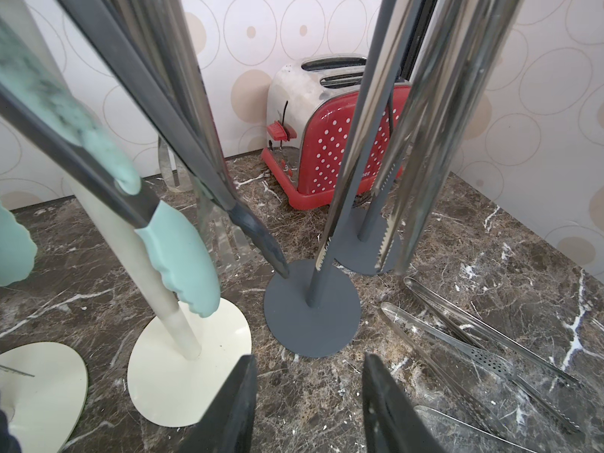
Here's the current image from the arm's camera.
Along the depth axis, the point at (348,26) lies beyond the point at (270,365) by 9.5 inches.
When the point at (407,301) and the point at (227,82) are compared by camera distance, the farther is the point at (227,82).
The point at (99,407) lies at roughly 10.9 inches from the camera.
The z-distance from the camera to the point at (305,316) is 13.9 inches.
The actual distance between the point at (99,407) and the point at (407,301) is close to 15.7 inches.
